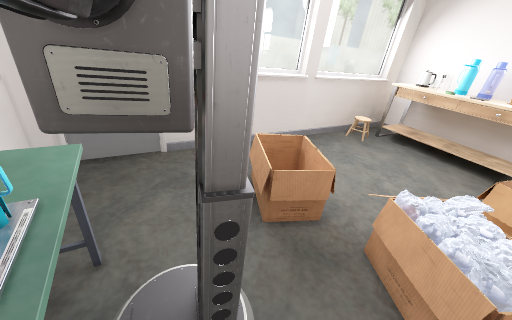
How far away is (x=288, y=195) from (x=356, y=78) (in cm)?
275.7

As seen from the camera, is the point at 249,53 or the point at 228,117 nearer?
the point at 249,53

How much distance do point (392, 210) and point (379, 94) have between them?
3370 mm

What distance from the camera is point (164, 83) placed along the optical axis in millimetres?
270

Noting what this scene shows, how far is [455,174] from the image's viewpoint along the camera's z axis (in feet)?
9.279

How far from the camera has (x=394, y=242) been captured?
4.044 feet

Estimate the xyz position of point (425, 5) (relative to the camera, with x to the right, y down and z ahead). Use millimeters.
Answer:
(2673, -2437, 3493)

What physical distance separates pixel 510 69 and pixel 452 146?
1.111 meters

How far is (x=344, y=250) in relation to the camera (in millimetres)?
1535

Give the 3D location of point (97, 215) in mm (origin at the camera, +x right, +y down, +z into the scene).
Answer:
(-1120, 392, 1565)

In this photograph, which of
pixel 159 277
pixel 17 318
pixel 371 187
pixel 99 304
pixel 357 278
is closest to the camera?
pixel 17 318

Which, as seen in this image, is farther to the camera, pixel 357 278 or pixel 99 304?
pixel 357 278

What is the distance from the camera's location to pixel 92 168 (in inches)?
81.04

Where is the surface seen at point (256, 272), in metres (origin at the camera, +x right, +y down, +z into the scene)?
(0.003, 0.668, 1.314)

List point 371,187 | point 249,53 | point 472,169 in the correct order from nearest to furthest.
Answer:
point 249,53, point 371,187, point 472,169

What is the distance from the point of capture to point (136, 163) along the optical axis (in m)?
2.218

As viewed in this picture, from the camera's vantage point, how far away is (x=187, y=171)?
2193 millimetres

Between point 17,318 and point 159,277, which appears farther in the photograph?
point 159,277

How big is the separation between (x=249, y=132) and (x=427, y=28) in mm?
4590

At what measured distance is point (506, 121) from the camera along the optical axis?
2.486 m

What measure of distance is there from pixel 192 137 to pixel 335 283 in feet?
6.668

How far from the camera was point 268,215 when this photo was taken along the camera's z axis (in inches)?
65.58

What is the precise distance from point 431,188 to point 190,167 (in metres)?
2.620
